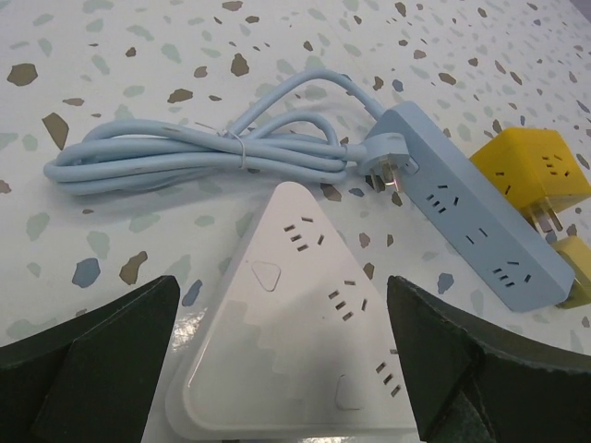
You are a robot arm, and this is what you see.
If someone at the camera is told to take the rightmost of the two, which do they pick, the white triangular power strip or the small yellow cube @ (528,161)? the small yellow cube
From the camera's view, does putting your hand on the left side of the small yellow cube @ (528,161) and pushing move the small yellow cube @ (528,161) toward the white triangular power strip? no
After turning the picture upside down, would the white triangular power strip end up nearer the top edge than the small yellow cube @ (528,161)? yes
